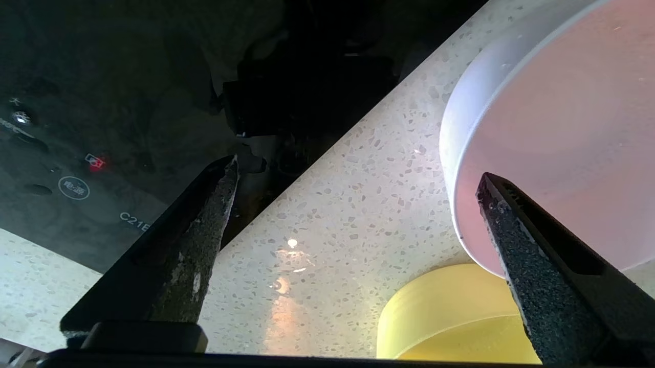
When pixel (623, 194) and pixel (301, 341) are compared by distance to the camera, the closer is pixel (623, 194).
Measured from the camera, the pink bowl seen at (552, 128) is 15 cm away.
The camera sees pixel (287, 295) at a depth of 21 cm.
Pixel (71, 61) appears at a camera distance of 12 cm.
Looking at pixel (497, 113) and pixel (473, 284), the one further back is pixel (473, 284).
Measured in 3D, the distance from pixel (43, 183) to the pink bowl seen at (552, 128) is 23 cm.
